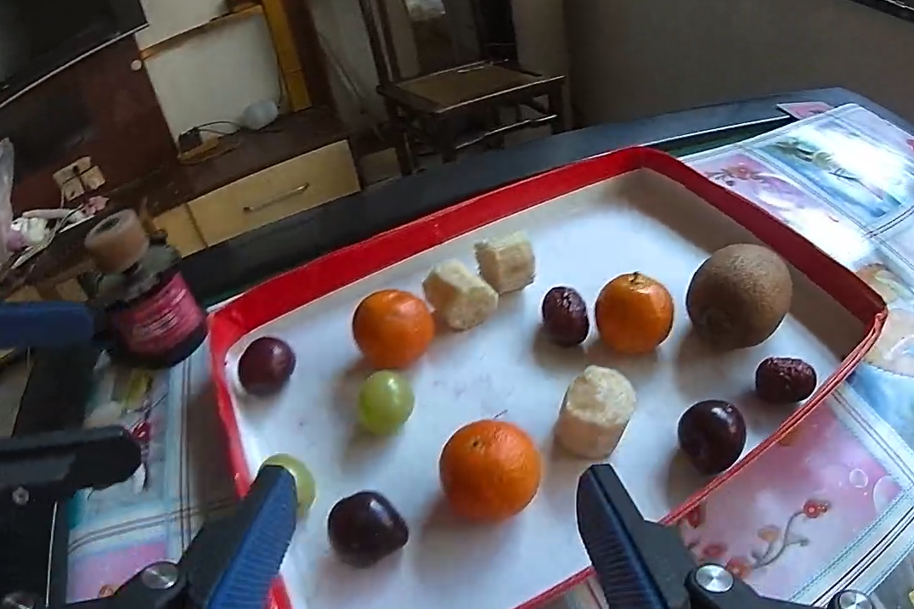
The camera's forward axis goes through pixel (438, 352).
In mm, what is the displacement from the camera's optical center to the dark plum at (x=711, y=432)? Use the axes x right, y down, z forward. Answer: (102, 33, 172)
